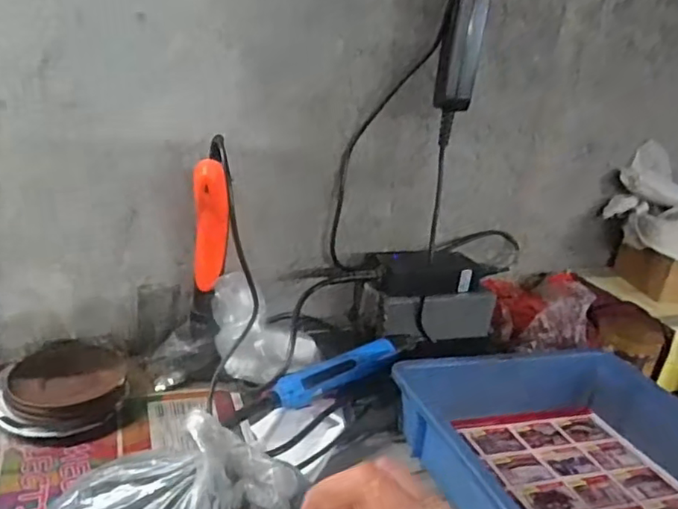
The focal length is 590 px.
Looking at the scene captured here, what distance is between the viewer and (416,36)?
708mm

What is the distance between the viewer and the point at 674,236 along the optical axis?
84.5 cm

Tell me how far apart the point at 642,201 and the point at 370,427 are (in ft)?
1.848

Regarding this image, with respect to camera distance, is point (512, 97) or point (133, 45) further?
point (512, 97)

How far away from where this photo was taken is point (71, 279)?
666 mm

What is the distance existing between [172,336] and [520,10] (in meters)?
0.569

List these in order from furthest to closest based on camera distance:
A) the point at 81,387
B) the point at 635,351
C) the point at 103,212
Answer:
the point at 635,351 → the point at 103,212 → the point at 81,387

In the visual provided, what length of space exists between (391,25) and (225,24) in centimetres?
19.5

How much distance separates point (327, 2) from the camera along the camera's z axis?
0.665 m

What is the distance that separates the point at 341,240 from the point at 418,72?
22.3 centimetres

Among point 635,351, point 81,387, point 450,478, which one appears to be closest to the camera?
point 450,478

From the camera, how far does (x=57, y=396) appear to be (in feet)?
1.884

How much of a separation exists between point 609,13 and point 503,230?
30.7 cm

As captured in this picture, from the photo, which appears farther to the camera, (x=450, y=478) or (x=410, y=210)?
(x=410, y=210)

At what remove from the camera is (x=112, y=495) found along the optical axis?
0.392 metres

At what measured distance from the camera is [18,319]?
2.159ft

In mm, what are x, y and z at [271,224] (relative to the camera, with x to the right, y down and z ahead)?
(-84, -37, 724)

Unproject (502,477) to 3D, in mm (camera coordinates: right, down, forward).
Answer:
(162, 223, 595)

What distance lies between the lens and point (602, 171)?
0.914 m

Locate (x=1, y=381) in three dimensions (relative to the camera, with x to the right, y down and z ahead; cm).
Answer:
(-34.9, 13.1, 58.5)

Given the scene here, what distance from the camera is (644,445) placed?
2.247ft

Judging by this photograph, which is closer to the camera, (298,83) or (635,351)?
(298,83)

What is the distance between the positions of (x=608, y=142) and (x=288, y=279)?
517 millimetres
